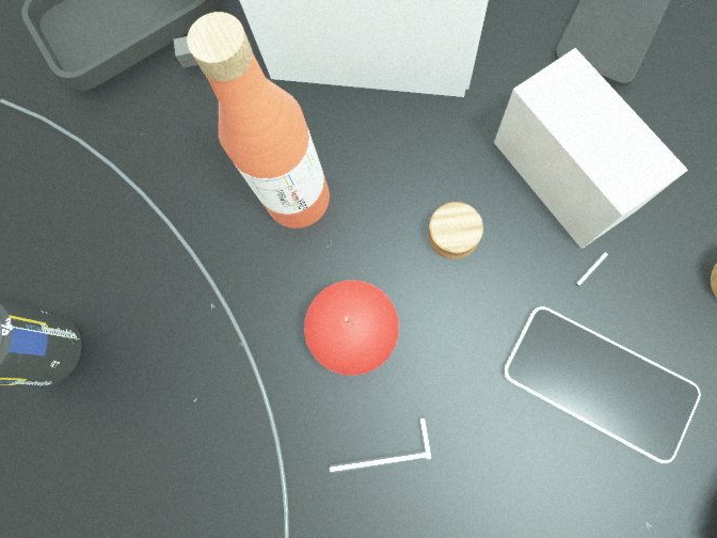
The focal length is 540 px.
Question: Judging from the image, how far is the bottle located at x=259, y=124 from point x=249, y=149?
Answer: 2.3cm

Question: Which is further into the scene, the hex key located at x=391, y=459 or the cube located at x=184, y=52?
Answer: The cube

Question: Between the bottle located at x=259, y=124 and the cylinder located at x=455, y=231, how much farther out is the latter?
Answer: 12.3cm

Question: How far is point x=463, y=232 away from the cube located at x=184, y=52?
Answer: 32.3cm

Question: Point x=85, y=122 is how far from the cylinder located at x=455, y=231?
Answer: 38.1cm

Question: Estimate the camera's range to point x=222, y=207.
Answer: 50.8cm

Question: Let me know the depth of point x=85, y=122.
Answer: 54.1cm

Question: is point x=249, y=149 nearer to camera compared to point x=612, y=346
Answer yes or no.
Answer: Yes

